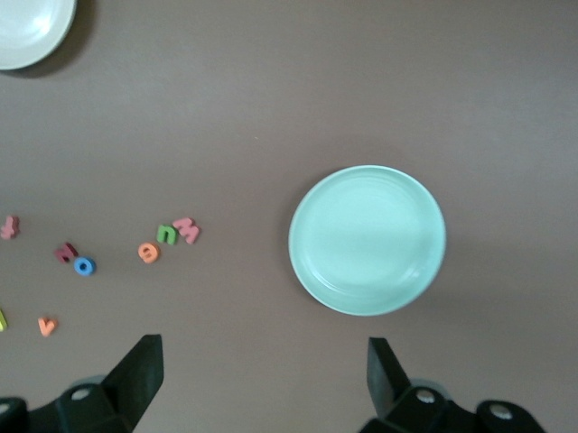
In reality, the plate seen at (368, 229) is 198 millimeters wide.
